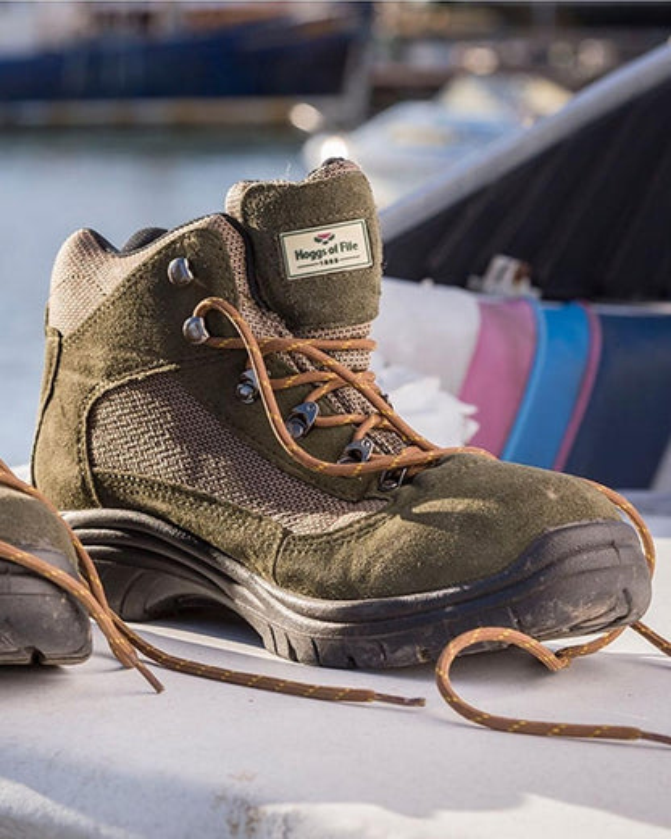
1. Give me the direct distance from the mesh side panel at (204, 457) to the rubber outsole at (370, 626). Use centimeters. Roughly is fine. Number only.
12
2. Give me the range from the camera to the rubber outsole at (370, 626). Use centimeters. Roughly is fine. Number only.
123
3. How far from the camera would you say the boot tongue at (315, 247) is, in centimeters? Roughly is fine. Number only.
127
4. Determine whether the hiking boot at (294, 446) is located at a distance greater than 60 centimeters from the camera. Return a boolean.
True
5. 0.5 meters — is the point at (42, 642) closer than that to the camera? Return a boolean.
False
